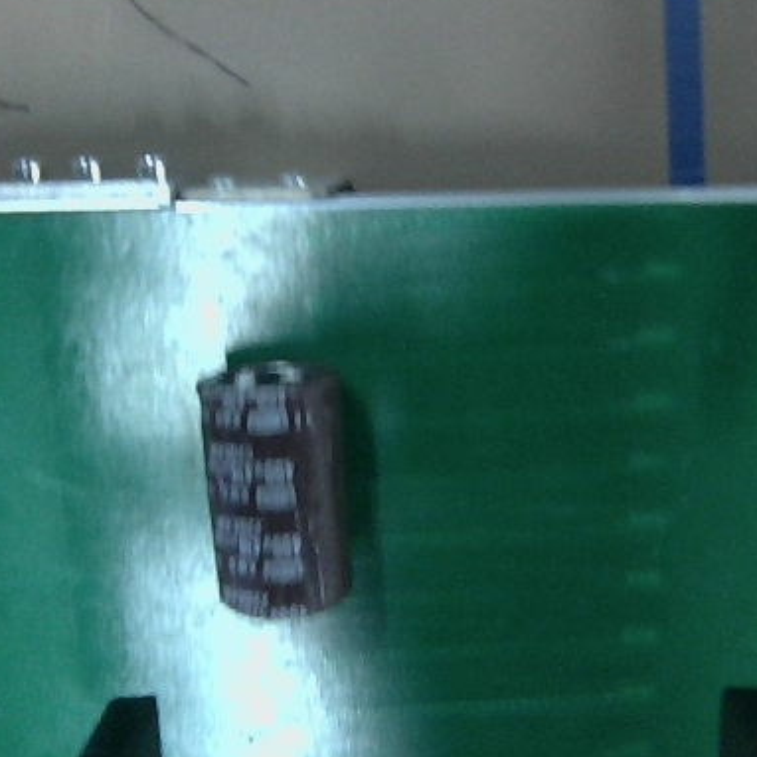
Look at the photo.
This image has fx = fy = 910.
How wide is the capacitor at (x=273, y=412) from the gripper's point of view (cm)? around 3.1 centimetres
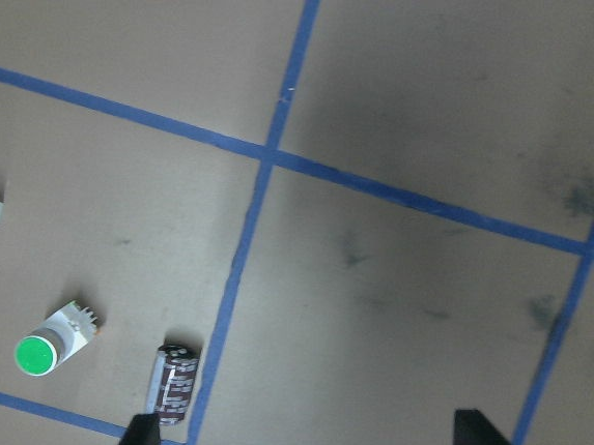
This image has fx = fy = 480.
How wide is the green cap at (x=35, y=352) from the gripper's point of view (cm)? around 2.7 centimetres
